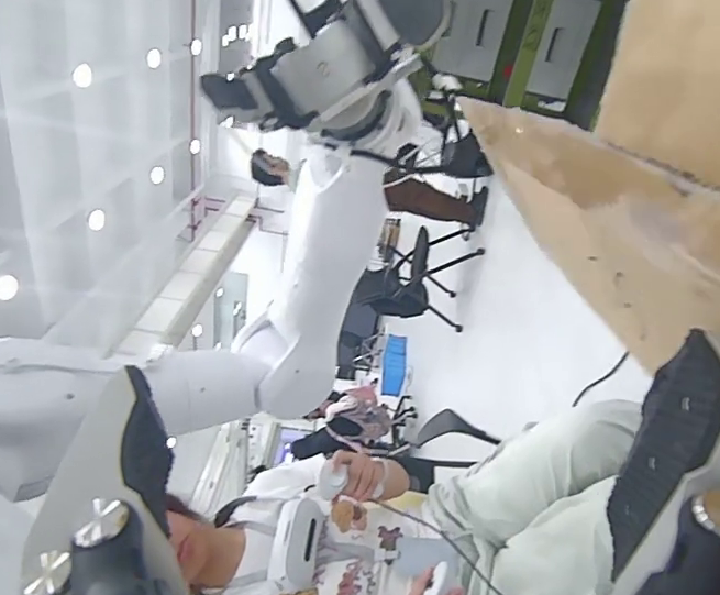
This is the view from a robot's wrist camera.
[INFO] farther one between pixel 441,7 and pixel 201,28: Pixel 201,28
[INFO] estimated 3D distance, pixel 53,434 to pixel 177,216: 22 feet
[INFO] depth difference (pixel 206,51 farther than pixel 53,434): 20 feet
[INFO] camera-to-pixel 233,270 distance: 22 feet
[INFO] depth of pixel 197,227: 22 feet
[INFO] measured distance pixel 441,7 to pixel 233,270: 21 feet
